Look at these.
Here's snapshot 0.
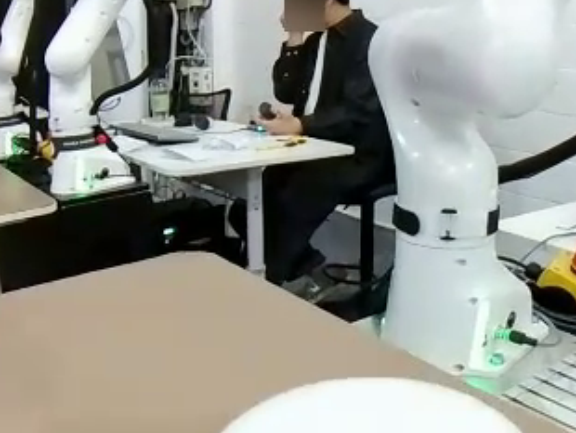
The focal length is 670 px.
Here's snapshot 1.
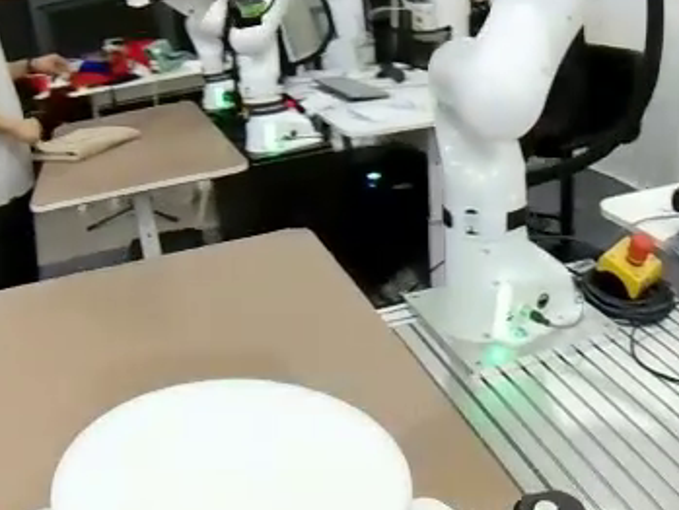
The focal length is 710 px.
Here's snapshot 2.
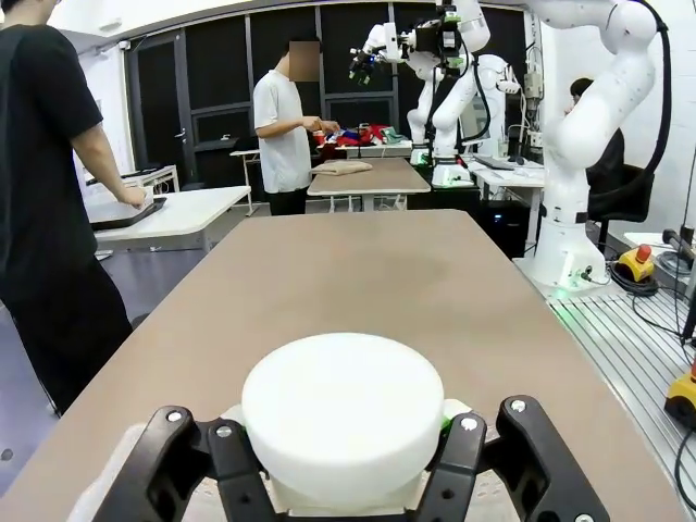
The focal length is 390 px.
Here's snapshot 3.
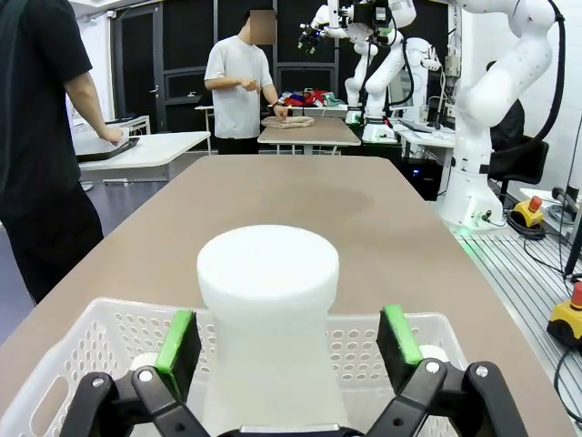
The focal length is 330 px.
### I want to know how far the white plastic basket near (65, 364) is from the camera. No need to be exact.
0.2 meters.

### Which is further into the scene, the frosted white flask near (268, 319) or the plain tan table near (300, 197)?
The plain tan table.

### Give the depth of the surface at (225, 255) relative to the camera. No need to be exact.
0.1 meters.

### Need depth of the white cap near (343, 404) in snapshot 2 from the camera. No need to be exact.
0.1 meters.

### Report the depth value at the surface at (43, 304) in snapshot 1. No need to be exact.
0.9 meters.

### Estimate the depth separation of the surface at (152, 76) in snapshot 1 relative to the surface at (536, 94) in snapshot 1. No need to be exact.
3.1 meters.

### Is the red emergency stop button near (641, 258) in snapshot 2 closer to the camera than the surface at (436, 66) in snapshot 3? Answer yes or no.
Yes.

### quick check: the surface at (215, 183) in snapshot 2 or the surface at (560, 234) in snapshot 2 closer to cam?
The surface at (560, 234) in snapshot 2.

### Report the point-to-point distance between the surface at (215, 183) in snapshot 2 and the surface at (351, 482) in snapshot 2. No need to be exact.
5.7 meters.

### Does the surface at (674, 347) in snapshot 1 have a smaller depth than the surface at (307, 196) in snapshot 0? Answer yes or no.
Yes.

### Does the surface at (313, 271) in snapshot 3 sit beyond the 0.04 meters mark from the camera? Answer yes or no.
Yes.

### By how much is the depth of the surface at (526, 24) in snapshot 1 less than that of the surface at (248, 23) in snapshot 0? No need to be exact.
3.8 meters.

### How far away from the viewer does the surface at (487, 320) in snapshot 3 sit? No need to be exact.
0.3 meters.

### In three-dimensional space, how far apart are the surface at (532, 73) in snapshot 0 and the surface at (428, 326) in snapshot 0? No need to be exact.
0.3 meters.

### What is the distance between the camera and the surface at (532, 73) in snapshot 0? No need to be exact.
0.6 meters.

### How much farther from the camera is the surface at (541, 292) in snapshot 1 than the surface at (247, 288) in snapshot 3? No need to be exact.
0.9 meters.

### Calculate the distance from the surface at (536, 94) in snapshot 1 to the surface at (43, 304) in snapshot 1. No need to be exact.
0.7 meters.

